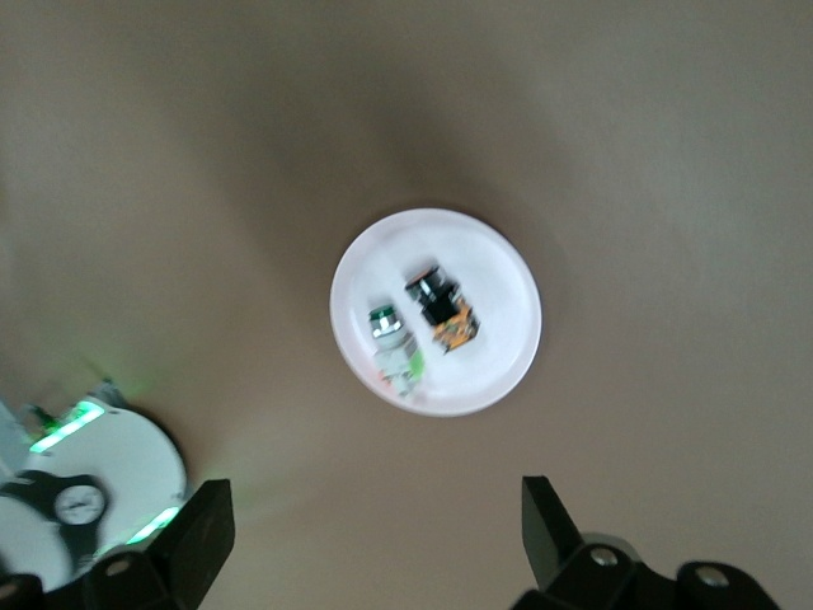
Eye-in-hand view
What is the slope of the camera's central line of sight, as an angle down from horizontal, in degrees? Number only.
65
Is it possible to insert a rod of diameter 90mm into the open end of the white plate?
yes
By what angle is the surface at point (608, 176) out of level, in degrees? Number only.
0
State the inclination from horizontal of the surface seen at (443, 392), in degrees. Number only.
12
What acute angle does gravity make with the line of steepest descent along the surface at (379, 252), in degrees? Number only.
76
